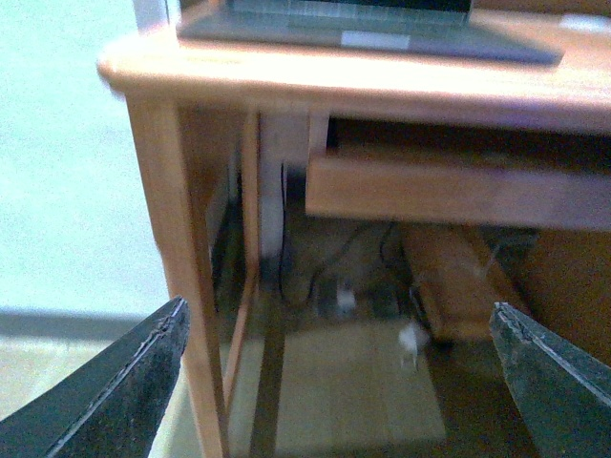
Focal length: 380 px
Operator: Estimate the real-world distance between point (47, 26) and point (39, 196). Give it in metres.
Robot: About 0.28 m
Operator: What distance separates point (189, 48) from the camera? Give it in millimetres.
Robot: About 273 mm
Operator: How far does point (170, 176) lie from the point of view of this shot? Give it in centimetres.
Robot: About 30 cm
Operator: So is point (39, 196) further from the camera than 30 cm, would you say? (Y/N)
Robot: Y
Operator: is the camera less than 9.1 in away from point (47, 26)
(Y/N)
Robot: N
